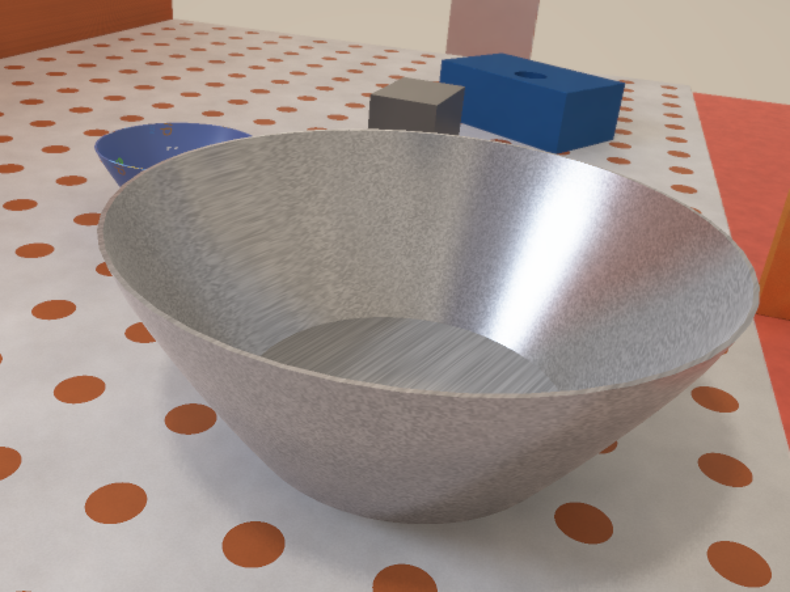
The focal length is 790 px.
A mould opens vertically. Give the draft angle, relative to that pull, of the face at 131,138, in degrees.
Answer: approximately 25°
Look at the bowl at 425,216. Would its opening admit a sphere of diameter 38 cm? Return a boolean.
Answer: false
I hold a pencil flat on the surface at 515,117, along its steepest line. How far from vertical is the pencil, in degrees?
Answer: approximately 0°
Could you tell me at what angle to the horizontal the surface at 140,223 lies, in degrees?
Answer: approximately 65°
